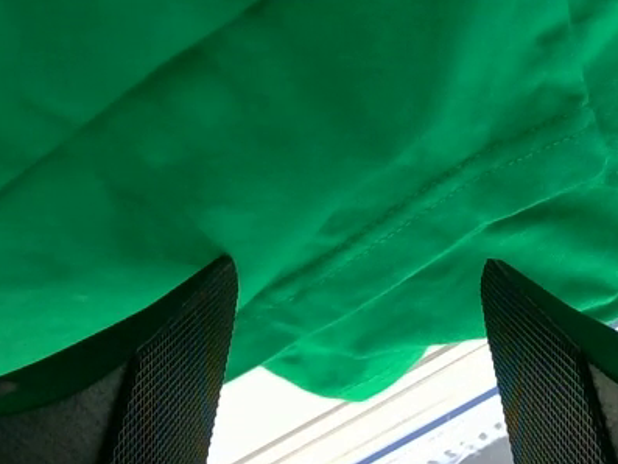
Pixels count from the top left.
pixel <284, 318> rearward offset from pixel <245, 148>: 2.2 in
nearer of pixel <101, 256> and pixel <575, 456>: Pixel <575, 456>
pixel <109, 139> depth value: 4.9 in
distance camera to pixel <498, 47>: 5.7 in
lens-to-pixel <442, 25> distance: 4.6 in
